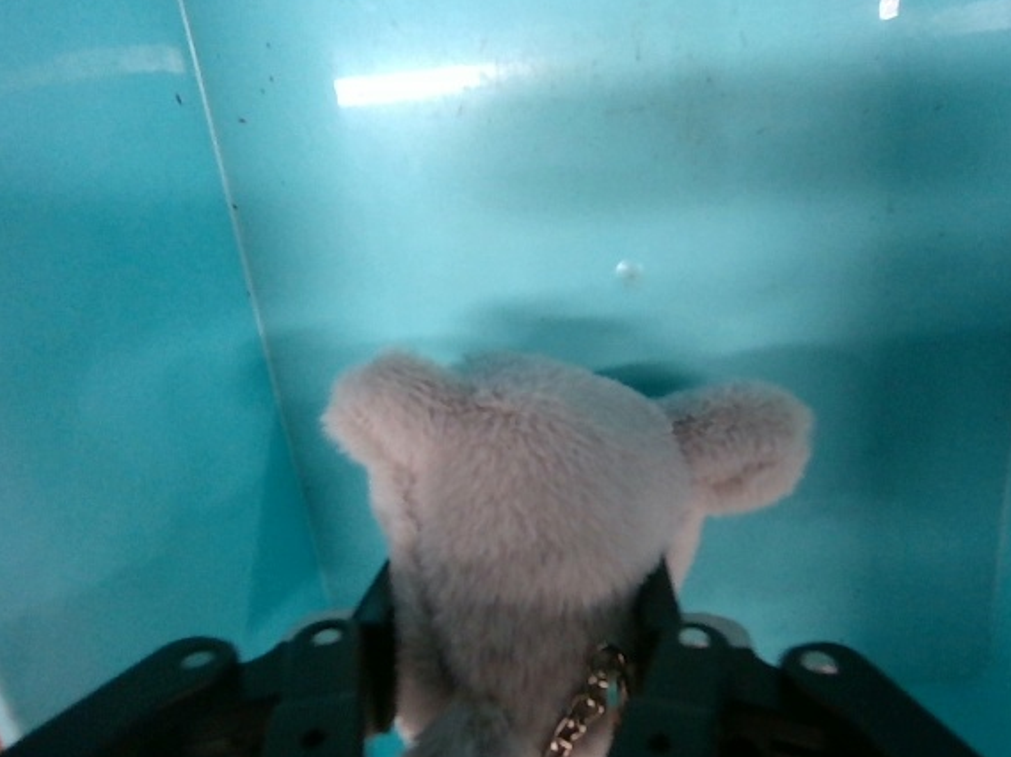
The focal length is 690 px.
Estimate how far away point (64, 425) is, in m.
0.134
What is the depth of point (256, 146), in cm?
18.3
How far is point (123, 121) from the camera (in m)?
0.153
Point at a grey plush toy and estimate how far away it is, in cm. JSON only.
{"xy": [532, 516], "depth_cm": 13.7}
